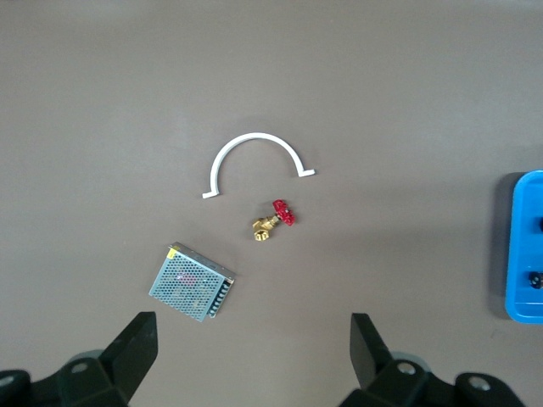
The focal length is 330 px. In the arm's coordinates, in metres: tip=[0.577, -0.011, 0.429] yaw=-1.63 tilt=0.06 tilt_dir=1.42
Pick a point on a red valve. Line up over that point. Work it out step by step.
Red valve: pixel (283, 212)
Where the gripper would land: (284, 221)
Gap right in the picture ≈ 0.002 m
Gap up in the picture ≈ 0.021 m
Picture right, in the arm's axes = (cos(yaw), sin(yaw)) = (cos(-1.63), sin(-1.63)) = (-0.059, -0.998)
Picture up, in the arm's axes = (-sin(yaw), cos(yaw)) = (0.998, -0.059)
Move = gap right · picture right + gap up · picture up = 0.002 · (-0.059, -0.998) + 0.021 · (0.998, -0.059) = (0.021, -0.003) m
Target = tip + move = (0.577, -0.011) + (0.021, -0.003) = (0.598, -0.014) m
Distance to move = √(0.021² + (-0.003)²) = 0.021 m
Already lined up (within 0.02 m)? 0.021 ≥ 0.02, so no
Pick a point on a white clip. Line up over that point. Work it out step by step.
White clip: pixel (251, 136)
Where the gripper would land: (284, 221)
Gap right in the picture ≈ -0.053 m
Gap up in the picture ≈ 0.151 m
Picture right, in the arm's axes = (cos(yaw), sin(yaw)) = (cos(-1.63), sin(-1.63)) = (-0.059, -0.998)
Picture up, in the arm's axes = (-sin(yaw), cos(yaw)) = (0.998, -0.059)
Move = gap right · picture right + gap up · picture up = -0.053 · (-0.059, -0.998) + 0.151 · (0.998, -0.059) = (0.154, 0.044) m
Target = tip + move = (0.577, -0.011) + (0.154, 0.044) = (0.731, 0.033) m
Distance to move = √(0.154² + 0.044²) = 0.160 m
Already lined up (within 0.02 m)? 0.160 ≥ 0.02, so no
